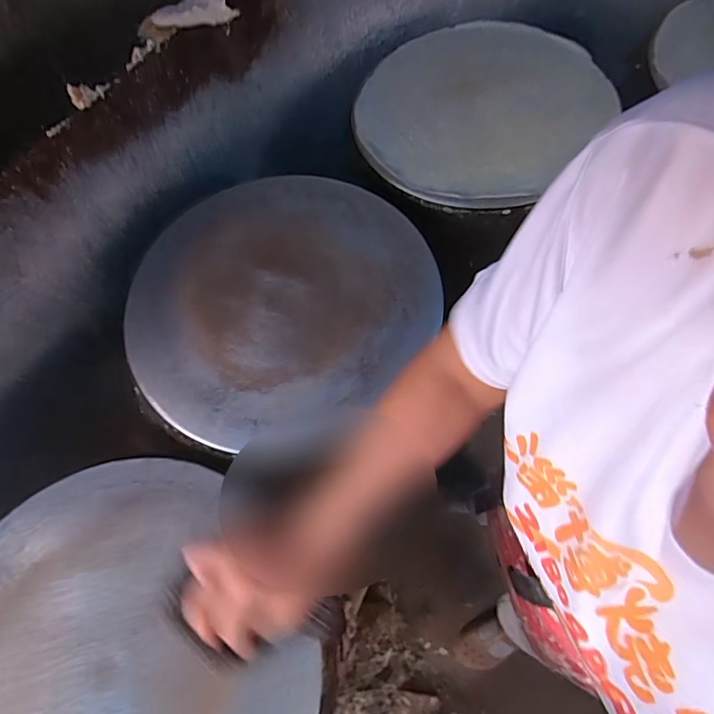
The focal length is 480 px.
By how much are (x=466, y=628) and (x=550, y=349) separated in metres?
1.151

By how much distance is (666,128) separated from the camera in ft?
0.656

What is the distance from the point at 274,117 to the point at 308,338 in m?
0.470

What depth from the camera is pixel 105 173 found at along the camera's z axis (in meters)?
0.624

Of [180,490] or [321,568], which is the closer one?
[321,568]

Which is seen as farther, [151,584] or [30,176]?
[30,176]

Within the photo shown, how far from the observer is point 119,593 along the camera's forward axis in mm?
450

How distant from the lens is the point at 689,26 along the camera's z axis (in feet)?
2.424

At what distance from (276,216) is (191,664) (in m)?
0.494

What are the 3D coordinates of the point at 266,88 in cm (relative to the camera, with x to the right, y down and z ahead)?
(-14.5, -42.9, 76.7)

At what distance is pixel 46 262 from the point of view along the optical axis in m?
0.604

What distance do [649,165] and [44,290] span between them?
2.202ft

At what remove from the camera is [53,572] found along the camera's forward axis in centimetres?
46.3

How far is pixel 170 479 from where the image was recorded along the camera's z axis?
503 mm

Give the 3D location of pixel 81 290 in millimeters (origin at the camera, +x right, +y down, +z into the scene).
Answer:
(-384, -93, 670)

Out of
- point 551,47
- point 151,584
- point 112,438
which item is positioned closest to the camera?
point 151,584

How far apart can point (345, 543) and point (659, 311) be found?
0.959 ft

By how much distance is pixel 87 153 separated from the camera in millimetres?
586

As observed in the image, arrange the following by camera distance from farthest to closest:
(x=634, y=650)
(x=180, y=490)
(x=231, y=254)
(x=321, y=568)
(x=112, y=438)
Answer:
(x=112, y=438)
(x=231, y=254)
(x=180, y=490)
(x=321, y=568)
(x=634, y=650)

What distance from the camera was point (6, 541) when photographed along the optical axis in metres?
0.489

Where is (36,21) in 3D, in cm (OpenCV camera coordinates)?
(-61.1, -64.0, 91.6)

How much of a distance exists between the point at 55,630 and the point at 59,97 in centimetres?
112.6

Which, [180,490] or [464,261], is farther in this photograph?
[464,261]
